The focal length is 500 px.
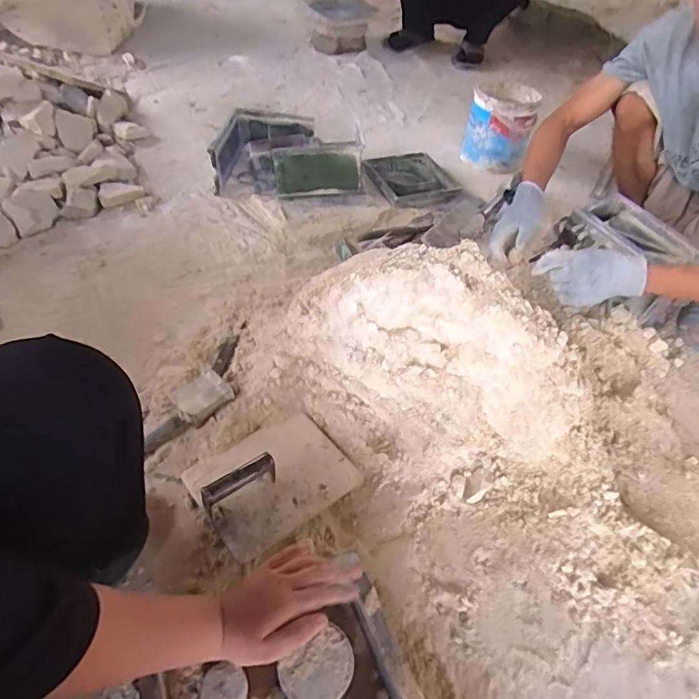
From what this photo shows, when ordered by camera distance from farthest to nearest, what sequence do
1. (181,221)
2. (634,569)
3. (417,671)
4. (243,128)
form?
(243,128) → (181,221) → (634,569) → (417,671)

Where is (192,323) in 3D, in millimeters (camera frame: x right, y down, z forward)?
(-291, -49, 931)

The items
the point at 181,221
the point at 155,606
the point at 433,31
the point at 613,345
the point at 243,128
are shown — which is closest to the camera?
the point at 155,606

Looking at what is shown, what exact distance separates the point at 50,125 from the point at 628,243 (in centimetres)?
130.0

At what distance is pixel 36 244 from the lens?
41.04 inches

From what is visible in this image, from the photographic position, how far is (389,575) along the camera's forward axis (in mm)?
650

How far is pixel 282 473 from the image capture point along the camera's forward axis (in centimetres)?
71.6

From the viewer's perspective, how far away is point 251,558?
63.4 centimetres

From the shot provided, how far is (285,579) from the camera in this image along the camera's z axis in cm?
48.9

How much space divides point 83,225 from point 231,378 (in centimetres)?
57.4

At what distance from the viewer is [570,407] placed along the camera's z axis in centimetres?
73.6

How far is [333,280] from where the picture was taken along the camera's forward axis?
83.3 centimetres

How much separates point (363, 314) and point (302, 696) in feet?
1.67

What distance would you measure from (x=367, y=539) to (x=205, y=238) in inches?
28.56

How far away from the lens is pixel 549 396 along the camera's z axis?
73.5 centimetres

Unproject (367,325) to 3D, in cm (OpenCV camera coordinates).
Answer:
(2.9, -3.8, 80.6)

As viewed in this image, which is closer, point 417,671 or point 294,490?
point 417,671

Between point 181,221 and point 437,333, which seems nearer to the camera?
point 437,333

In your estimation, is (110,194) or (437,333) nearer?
(437,333)

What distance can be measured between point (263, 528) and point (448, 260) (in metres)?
0.47

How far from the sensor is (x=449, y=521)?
28.66 inches

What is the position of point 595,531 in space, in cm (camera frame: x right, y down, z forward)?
(34.7, 25.6, 70.7)

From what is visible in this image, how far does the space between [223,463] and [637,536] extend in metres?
0.60
